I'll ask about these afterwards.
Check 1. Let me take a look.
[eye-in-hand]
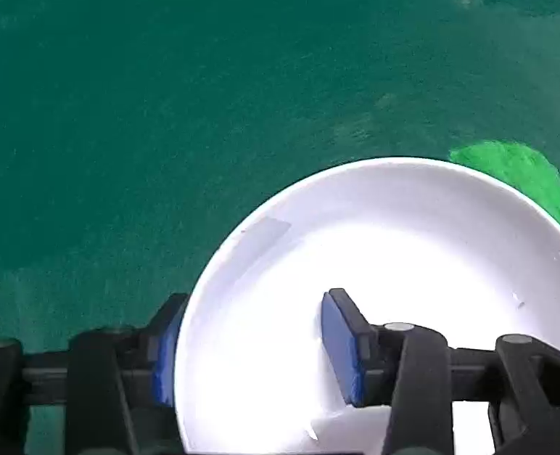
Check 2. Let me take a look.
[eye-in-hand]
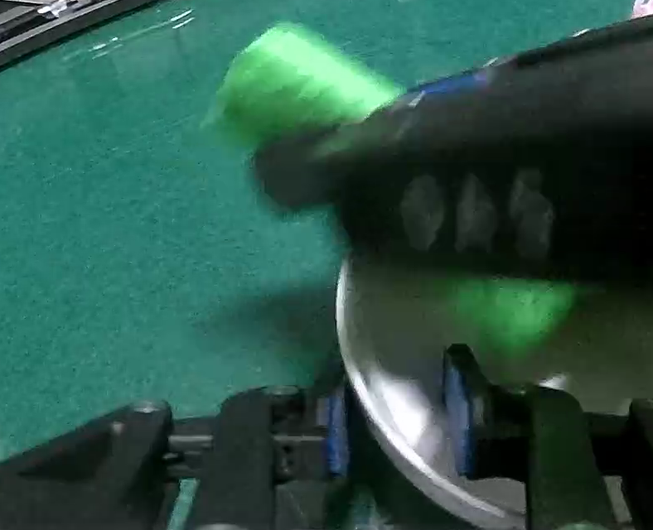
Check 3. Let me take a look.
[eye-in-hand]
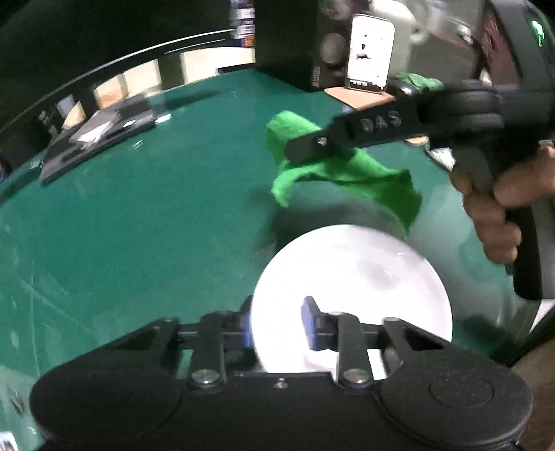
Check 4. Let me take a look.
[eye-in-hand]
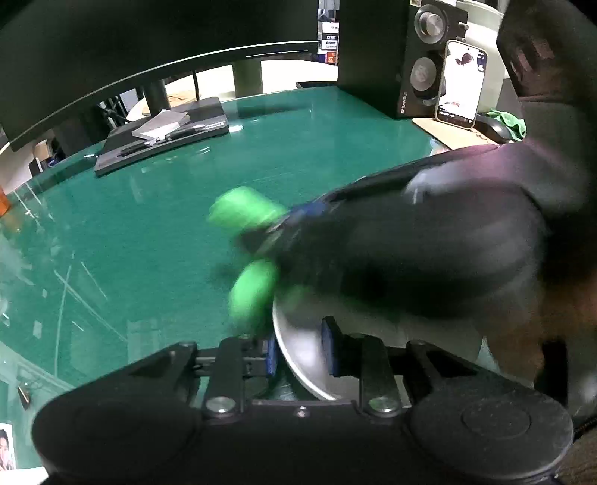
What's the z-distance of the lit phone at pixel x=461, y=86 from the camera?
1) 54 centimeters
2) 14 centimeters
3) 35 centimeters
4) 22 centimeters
3
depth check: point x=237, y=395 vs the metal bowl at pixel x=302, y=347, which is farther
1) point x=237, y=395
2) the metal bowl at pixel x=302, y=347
2
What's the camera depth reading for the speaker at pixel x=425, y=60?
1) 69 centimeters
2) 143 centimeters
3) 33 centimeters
3
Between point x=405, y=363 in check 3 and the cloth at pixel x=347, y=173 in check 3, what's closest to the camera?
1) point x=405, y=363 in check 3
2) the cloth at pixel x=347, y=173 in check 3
1
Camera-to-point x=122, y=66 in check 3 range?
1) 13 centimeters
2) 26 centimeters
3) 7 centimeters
2
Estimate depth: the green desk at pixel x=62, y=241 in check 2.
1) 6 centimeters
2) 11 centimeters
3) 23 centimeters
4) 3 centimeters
3
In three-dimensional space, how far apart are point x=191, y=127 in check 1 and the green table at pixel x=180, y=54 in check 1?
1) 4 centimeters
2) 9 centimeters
1
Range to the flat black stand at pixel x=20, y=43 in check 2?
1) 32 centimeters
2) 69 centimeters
1
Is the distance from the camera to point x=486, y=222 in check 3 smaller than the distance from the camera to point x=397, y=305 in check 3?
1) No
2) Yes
2
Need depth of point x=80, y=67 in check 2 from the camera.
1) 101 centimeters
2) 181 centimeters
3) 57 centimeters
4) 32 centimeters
4
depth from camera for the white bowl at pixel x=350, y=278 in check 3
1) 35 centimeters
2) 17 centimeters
2
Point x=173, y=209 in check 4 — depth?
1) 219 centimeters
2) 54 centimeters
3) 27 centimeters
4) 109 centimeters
3
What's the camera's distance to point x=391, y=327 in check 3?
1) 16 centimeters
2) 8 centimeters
2
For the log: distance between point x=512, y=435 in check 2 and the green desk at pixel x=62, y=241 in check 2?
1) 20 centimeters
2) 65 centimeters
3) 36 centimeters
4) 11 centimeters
1
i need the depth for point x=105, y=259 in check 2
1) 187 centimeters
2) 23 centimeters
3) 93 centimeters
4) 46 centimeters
2
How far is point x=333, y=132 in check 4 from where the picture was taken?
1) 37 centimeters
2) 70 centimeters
1
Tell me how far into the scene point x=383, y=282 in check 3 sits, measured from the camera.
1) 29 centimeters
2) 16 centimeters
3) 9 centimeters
2
